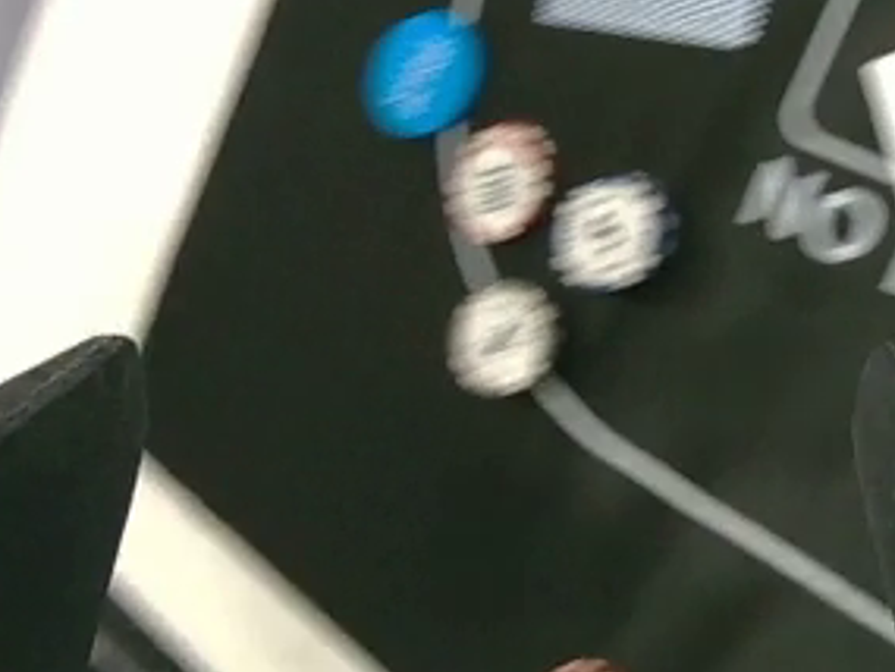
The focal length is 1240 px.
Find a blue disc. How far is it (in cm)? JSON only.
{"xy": [422, 76], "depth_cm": 49.7}
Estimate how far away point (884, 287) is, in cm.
38.7
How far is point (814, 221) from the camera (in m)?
0.403
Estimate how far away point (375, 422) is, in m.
0.499
